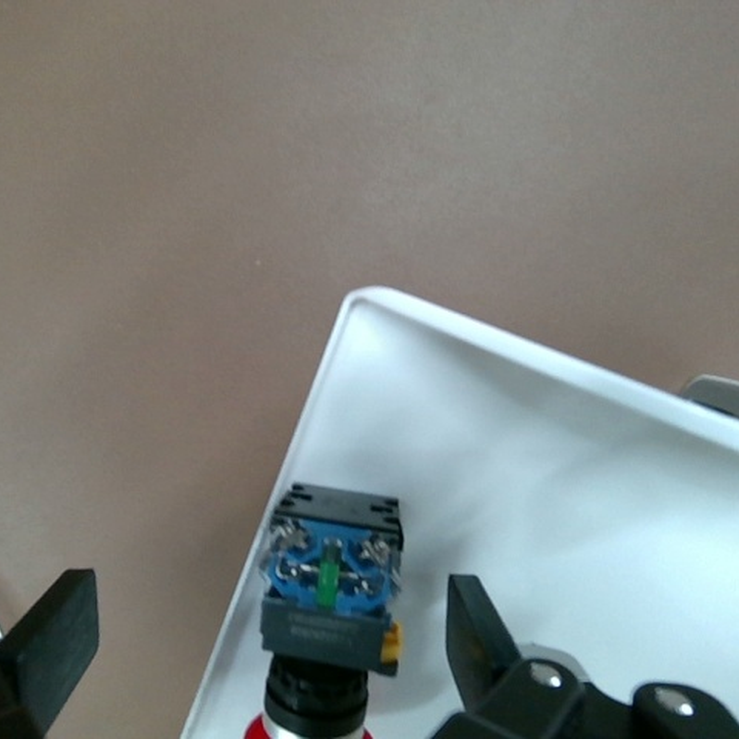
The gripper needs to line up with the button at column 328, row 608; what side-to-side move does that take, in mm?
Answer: 14 mm to the right
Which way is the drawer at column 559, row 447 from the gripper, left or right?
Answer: Right
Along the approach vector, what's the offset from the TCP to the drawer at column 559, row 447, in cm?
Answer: 1 cm
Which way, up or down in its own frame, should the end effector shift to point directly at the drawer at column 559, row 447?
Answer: Up
